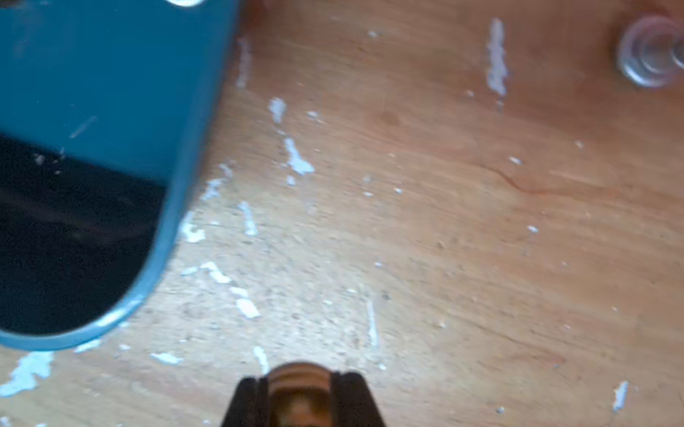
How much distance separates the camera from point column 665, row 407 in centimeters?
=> around 23.2 cm
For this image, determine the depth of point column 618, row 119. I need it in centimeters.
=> around 20.1 cm
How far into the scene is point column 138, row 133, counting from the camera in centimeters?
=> around 20.4 cm
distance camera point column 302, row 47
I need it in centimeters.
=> around 19.6 cm
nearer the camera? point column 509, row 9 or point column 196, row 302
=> point column 509, row 9
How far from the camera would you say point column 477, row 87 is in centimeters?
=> around 19.9 cm
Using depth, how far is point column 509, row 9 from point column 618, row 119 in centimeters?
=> around 5.9 cm
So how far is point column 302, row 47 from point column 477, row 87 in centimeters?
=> around 7.3 cm
